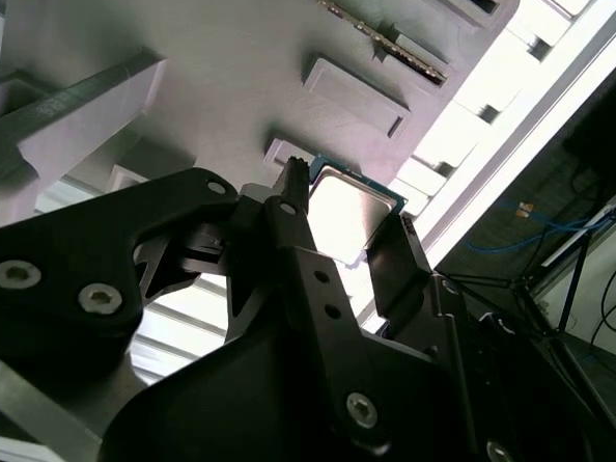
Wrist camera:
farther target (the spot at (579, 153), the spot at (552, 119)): The spot at (579, 153).
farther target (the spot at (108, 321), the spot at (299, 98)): The spot at (299, 98).
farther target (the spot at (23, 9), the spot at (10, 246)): The spot at (23, 9).
